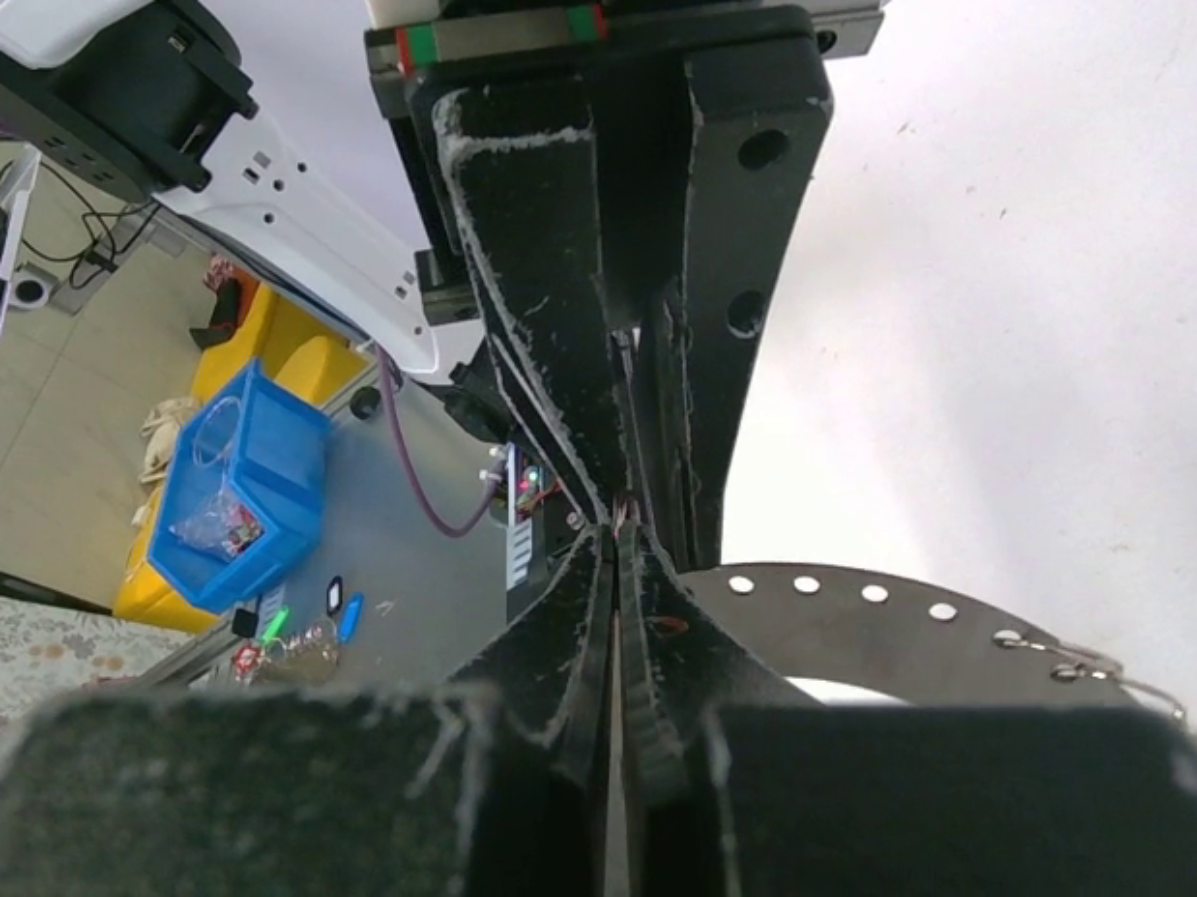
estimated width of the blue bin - 24.3 cm
